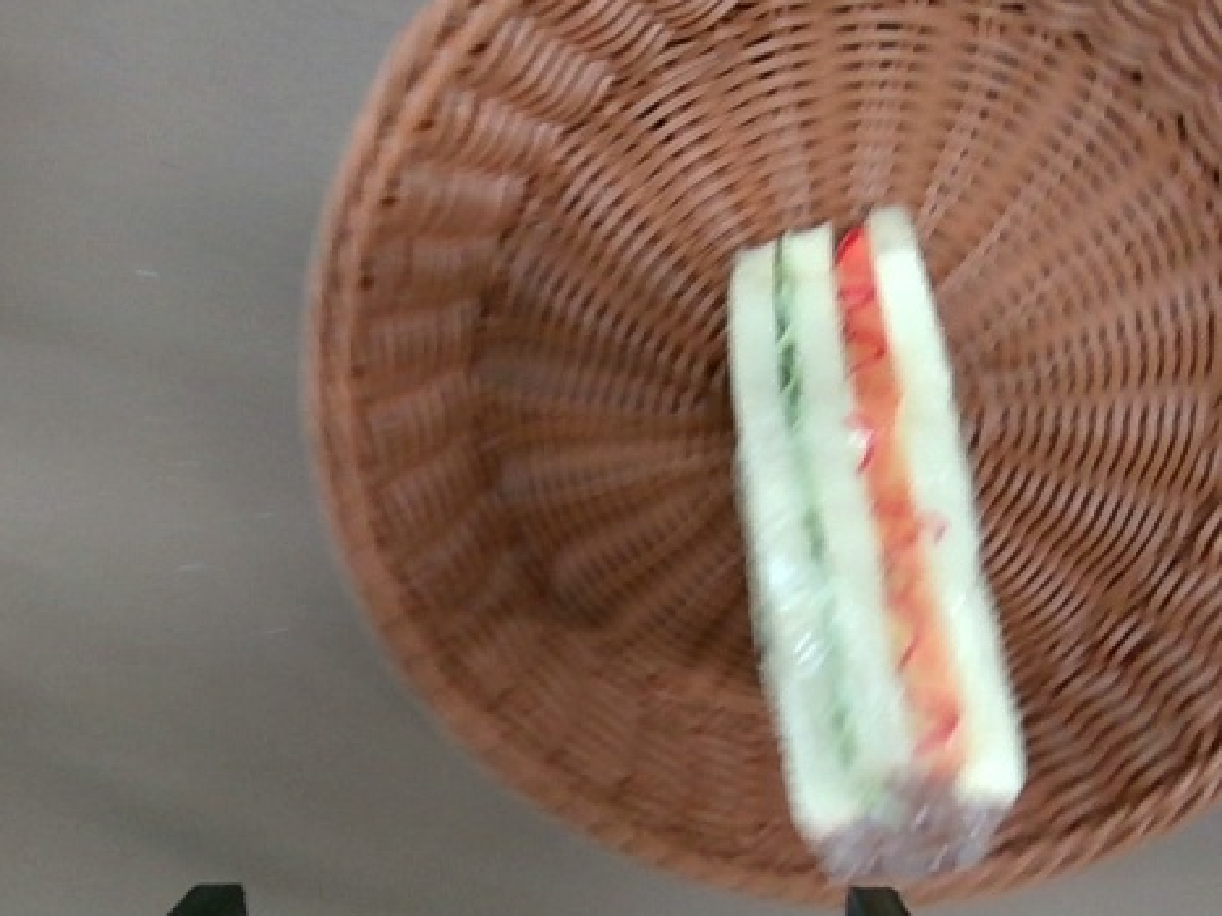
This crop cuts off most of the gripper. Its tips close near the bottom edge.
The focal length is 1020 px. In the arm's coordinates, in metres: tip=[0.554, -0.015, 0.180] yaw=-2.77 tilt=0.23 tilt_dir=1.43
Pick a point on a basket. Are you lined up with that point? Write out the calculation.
Basket: pixel (1173, 158)
Spot straight below the gripper: (649, 549)
Offset right in the image ≈ 0.138 m
Offset up in the image ≈ 0.114 m
Image right, in the arm's axes = (cos(yaw), sin(yaw)) = (cos(-2.77), sin(-2.77)) = (-0.932, -0.363)
Image up, in the arm's axes = (-sin(yaw), cos(yaw)) = (0.363, -0.932)
Move = offset right * image right + offset up * image up = 0.138 * (-0.932, -0.363) + 0.114 * (0.363, -0.932) = (-0.087, -0.156) m
New position = tip + move = (0.554, -0.015) + (-0.087, -0.156) = (0.467, -0.171) m
Distance to move = sqrt((-0.087)^2 + (-0.156)^2) = 0.179 m
Lined up (within 0.02 m)? 0.179 >= 0.02, so no
